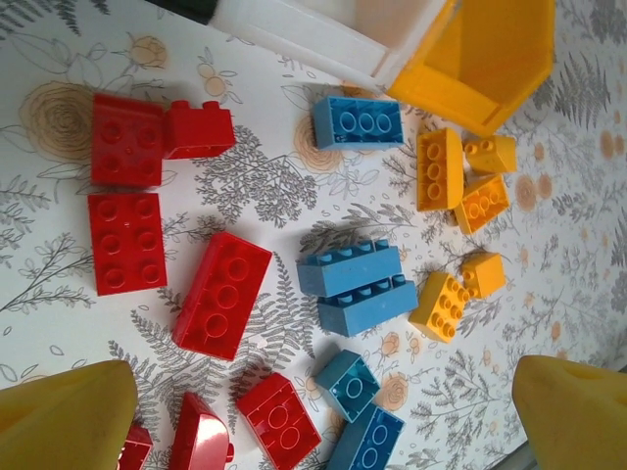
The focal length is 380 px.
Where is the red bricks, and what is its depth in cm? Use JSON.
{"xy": [220, 294], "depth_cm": 20.7}
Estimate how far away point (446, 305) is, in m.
0.302
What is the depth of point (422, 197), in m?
0.317
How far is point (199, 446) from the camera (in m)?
0.188
